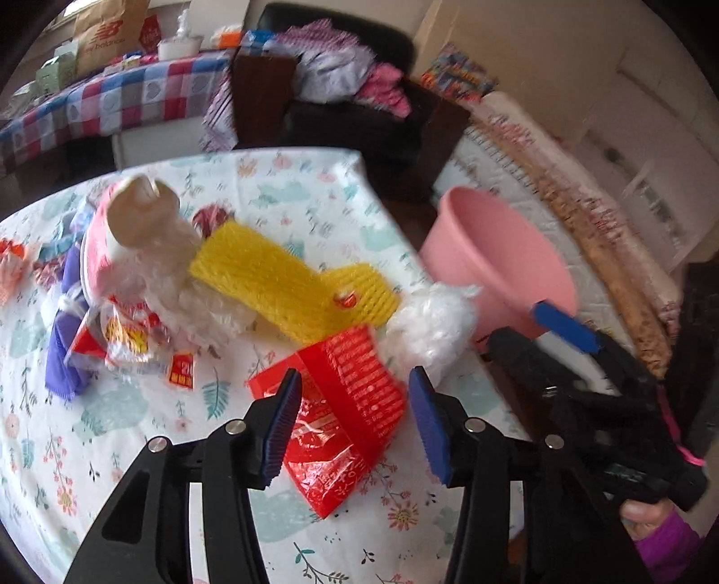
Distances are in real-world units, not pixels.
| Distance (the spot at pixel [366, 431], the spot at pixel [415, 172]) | 117.5 cm. |
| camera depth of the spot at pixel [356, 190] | 29.0 cm. |
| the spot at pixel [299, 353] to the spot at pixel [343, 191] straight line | 22.8 cm. |
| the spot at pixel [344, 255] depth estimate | 23.9 cm. |
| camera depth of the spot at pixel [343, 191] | 29.2 cm. |
